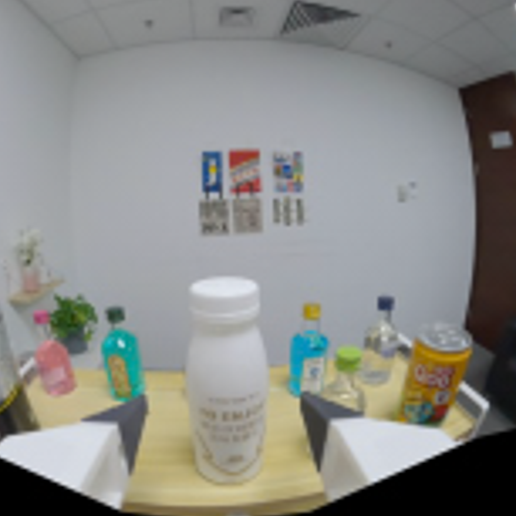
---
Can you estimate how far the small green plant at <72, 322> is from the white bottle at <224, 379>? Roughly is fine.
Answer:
approximately 137 centimetres
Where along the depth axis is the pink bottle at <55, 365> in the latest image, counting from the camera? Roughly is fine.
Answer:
approximately 24 centimetres
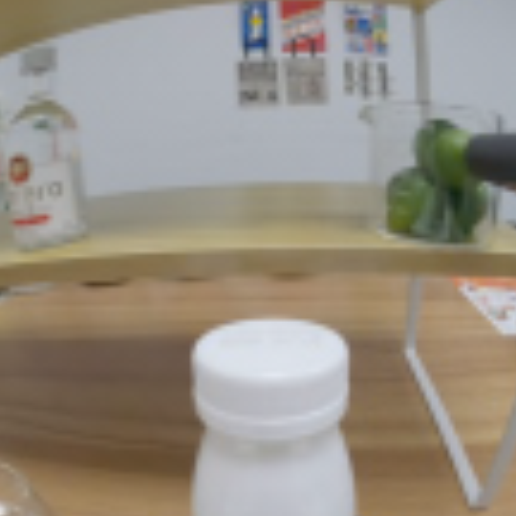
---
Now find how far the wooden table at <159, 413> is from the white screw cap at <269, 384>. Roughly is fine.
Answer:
approximately 26 centimetres
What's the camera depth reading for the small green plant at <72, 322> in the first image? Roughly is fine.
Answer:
approximately 119 centimetres
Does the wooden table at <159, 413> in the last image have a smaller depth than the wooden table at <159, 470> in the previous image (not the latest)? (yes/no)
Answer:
no
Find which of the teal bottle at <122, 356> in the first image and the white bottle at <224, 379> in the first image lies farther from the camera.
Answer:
the teal bottle
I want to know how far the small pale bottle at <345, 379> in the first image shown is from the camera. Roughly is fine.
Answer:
approximately 18 centimetres
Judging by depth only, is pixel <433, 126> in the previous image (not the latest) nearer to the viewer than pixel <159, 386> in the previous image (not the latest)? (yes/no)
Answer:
no
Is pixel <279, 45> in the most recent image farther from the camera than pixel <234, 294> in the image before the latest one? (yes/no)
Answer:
yes
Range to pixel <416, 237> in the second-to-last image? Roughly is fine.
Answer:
approximately 222 centimetres
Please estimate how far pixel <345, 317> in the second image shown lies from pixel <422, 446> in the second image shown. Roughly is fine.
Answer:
approximately 22 centimetres
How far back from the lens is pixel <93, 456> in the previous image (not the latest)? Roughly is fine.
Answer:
approximately 6 centimetres
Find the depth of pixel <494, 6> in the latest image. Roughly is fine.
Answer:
approximately 161 centimetres
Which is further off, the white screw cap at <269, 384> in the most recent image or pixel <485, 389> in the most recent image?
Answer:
pixel <485, 389> in the most recent image
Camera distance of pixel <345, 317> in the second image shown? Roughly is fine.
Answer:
approximately 46 centimetres
